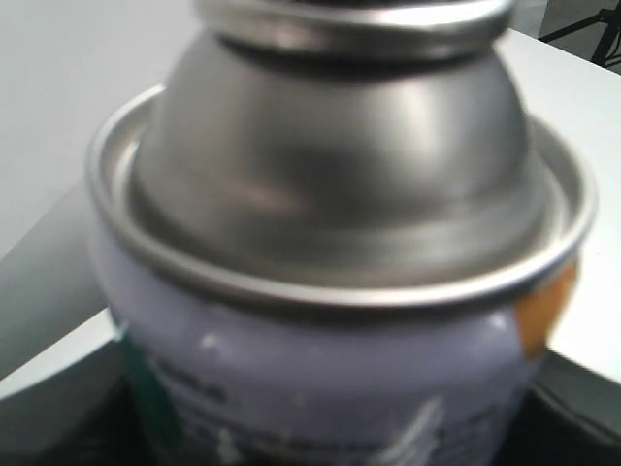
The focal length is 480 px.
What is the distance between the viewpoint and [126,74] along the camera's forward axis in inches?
17.54

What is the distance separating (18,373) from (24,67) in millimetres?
270

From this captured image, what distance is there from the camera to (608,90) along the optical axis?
639mm

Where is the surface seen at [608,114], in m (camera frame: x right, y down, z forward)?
(0.380, -0.123, 0.611)

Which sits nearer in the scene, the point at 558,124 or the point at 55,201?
the point at 55,201

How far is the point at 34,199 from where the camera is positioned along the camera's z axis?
0.46 metres

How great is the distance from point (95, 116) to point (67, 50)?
69 mm

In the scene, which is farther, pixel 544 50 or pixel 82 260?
pixel 544 50

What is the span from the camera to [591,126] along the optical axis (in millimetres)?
599

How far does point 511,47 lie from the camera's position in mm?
713

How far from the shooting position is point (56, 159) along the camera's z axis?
448 millimetres

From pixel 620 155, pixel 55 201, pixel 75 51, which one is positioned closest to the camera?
pixel 75 51

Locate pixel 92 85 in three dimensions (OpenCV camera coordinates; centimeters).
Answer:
(-19.3, -11.2, 42.9)

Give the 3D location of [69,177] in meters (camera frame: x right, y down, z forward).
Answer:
(-0.233, -0.034, 0.469)

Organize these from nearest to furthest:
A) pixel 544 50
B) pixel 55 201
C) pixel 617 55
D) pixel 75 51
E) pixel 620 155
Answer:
pixel 75 51 < pixel 55 201 < pixel 620 155 < pixel 544 50 < pixel 617 55

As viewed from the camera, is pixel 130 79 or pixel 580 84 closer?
pixel 130 79

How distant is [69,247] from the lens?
1.705ft

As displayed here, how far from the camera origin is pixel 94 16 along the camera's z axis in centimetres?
39.2

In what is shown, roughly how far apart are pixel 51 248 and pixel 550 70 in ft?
2.20

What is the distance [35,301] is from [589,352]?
21.93 inches

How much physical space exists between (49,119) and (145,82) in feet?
0.30

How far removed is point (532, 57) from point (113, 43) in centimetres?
56.8

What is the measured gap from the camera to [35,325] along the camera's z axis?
0.54 m
